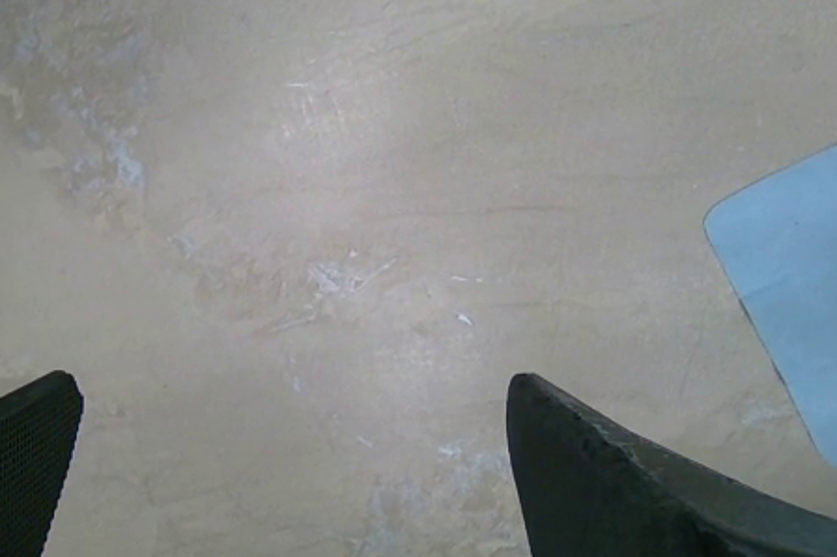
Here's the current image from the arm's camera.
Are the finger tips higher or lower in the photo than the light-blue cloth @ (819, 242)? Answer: Lower.
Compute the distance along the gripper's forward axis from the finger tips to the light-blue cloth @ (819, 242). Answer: ~0.122 meters.
